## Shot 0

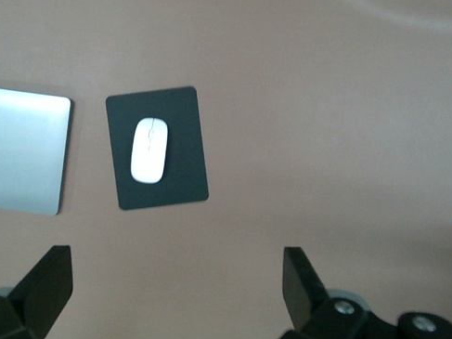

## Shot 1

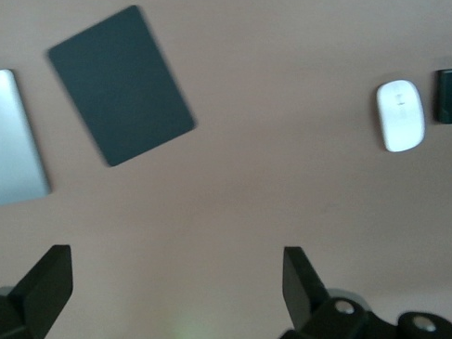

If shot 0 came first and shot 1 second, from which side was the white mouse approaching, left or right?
Left.
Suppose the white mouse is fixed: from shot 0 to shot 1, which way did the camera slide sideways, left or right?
Left.
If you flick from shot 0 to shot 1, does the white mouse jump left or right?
Right.
